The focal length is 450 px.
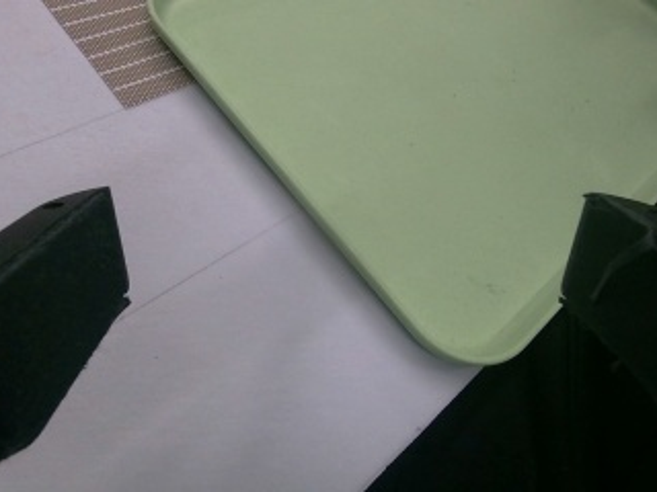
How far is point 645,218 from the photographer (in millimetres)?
72

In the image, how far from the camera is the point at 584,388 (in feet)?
0.67

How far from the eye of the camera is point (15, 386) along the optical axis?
2.35 inches

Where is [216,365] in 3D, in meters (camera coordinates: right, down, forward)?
(-0.043, 0.047, 0.171)

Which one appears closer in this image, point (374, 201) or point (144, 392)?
point (144, 392)

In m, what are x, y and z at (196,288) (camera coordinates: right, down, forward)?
(-0.055, 0.017, 0.183)

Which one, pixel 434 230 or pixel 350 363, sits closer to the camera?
pixel 350 363

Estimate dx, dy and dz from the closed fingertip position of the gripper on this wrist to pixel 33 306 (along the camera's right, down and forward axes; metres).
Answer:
(-0.044, 0.013, -0.045)

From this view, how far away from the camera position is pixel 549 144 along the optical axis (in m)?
0.27

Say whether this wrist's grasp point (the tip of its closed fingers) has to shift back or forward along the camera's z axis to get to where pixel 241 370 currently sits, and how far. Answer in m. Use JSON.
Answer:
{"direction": "forward", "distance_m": 0.065}

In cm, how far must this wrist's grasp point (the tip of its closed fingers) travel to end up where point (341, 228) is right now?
10.2

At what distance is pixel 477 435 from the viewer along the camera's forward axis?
0.18 m

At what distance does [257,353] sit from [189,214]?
6.9 centimetres

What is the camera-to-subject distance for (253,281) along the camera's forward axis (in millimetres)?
191

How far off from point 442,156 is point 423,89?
5.0cm

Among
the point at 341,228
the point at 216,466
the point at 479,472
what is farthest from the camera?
the point at 341,228

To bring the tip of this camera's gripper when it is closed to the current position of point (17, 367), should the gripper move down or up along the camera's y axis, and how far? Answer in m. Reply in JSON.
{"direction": "down", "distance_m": 0.022}

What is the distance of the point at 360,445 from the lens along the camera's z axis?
0.17 metres

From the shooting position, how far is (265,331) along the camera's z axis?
18.2 cm

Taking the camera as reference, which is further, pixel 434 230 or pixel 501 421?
pixel 434 230

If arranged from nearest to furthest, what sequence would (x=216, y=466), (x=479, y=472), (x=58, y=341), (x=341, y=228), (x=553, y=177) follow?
(x=58, y=341), (x=216, y=466), (x=479, y=472), (x=341, y=228), (x=553, y=177)

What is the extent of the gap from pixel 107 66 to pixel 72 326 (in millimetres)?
197

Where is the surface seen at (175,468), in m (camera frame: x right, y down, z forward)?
(-0.053, 0.077, 0.152)

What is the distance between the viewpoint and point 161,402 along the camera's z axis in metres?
0.16

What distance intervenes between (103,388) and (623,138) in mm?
324

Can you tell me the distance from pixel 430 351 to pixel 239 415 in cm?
8.3

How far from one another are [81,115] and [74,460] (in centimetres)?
15.0
